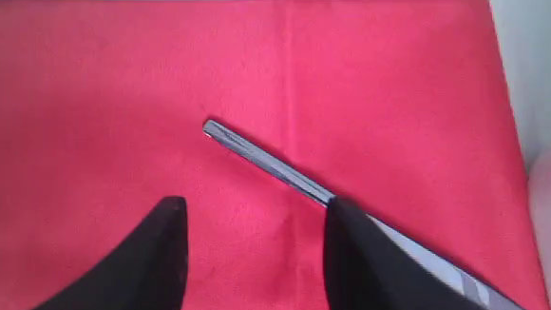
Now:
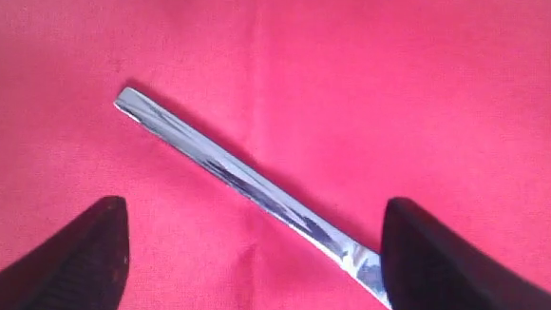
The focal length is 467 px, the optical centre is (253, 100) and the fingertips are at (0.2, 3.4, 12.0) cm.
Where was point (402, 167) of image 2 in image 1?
[387, 162]
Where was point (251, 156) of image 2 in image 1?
[289, 158]
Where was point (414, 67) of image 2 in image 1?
[392, 98]
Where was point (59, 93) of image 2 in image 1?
[168, 127]
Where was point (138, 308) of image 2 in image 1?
[225, 251]
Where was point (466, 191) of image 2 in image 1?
[428, 175]
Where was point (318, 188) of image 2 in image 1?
[333, 177]
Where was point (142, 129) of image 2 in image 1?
[220, 146]
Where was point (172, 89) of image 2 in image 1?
[236, 120]
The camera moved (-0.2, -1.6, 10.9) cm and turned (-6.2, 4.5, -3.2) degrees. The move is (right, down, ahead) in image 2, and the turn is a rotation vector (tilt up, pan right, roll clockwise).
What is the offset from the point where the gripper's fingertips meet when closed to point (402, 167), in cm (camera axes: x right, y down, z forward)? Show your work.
Match in image 1: (387, 162)
Lens distortion: small
Without the rotation = (387, 162) rotated by (6.2, -4.5, 3.2) degrees = (345, 117)
Shift in x = 345 − 402 = -57 px
Pixels from centre = 345 − 253 = 92 px
Depth = (focal length × move right − pixels from centre × move ahead) ÷ shift = (467 × (-0.2) − 92 × 10.9) ÷ (-57) = (-93.4 − 1002.8) ÷ (-57) = -1096.2 ÷ (-57) = 19.2 cm
Right of the camera = (x − centre x) × depth ÷ focal length = (402 − 253) × 19.2 ÷ 467 = 6.1 cm
Down from the camera = (y − centre y) × depth ÷ focal length = (167 − 100) × 19.2 ÷ 467 = 2.8 cm
From the fingertips = (right, down, depth) − fingertips = (6.1, 2.8, 19.2) − (0.2, 3.4, 12.0) = (5.9, -0.6, 7.2) cm
Between the fingers? no
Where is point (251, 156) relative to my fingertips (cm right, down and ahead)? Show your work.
Match in image 1: (289, 158)
Lens distortion: small
Without the rotation = (289, 158) rotated by (6.2, -4.5, 3.2) degrees = (250, 108)
Shift in y = 108 − 156 = -48 px
Pixels from centre = 108 − 100 = 8 px
Depth = (focal length × move down − pixels from centre × move ahead) ÷ shift = (467 × (-1.6) − 8 × 10.9) ÷ (-48) = (-747.2 − 87.2) ÷ (-48) = -834.4 ÷ (-48) = 17.4 cm
Right of the camera = (x − centre x) × depth ÷ focal length = (251 − 253) × 17.4 ÷ 467 = -0.1 cm
Down from the camera = (y − centre y) × depth ÷ focal length = (156 − 100) × 17.4 ÷ 467 = 2.1 cm
From the fingertips = (right, down, depth) − fingertips = (-0.1, 2.1, 17.4) − (0.2, 3.4, 12.0) = (-0.3, -1.3, 5.4) cm
Between the fingers? no
